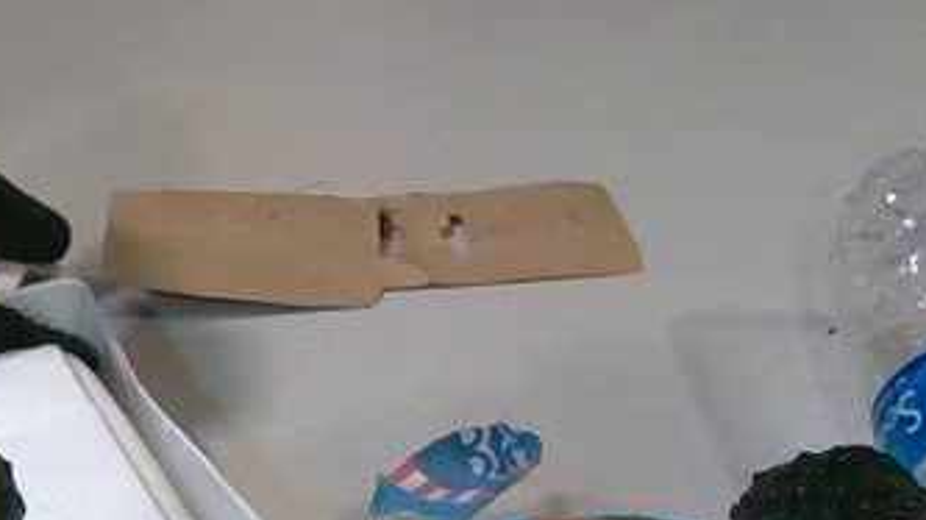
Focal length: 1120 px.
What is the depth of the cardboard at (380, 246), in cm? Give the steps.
True size ≈ 15.5 cm
Edge pixels: (104, 251), (635, 243)
Size in pixels = √((635 - 104)² + (251 - 243)²) = 531 px
Distance = focal length · true size / size in pixels = 1120 · 15.5 / 531 = 32.7 cm
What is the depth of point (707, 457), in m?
0.252
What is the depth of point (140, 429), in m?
0.253
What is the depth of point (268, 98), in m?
0.427
